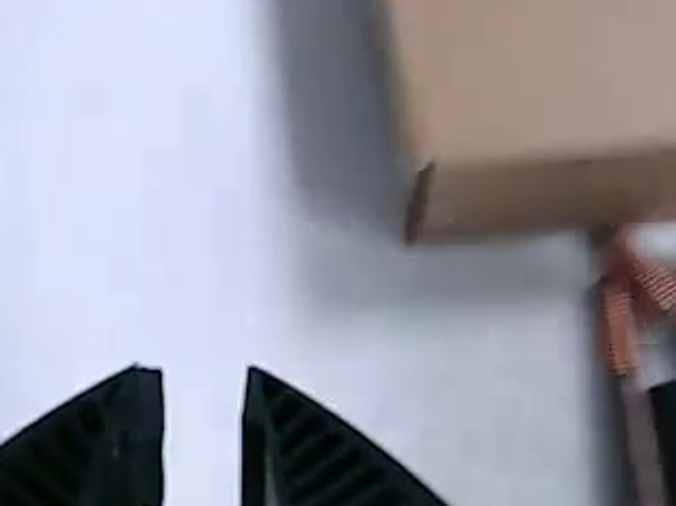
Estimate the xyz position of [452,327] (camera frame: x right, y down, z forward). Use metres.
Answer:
(0.032, 0.021, 0.286)

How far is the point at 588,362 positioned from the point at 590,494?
0.120 ft

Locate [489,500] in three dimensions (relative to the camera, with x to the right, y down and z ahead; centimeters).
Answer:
(3.9, 6.5, 26.2)

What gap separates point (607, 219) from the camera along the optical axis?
0.957 ft

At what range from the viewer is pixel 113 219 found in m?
0.304

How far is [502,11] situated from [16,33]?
0.169m

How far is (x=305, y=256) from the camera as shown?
297 millimetres

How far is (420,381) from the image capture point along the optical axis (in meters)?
0.278

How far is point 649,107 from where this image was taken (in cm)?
31.8

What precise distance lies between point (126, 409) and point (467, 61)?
232 mm

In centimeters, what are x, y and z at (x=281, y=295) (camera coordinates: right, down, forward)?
(-1.7, 1.3, 29.1)

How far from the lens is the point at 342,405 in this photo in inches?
10.87

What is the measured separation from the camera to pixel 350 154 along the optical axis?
1.028 ft

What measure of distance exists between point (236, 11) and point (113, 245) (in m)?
0.098

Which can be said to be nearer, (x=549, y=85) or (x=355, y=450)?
(x=355, y=450)

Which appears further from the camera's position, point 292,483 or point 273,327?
point 273,327

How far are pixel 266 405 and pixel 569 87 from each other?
22.1 cm

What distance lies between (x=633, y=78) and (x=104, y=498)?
0.255 meters

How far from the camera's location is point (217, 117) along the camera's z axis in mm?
321

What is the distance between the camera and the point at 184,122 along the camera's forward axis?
1.052ft
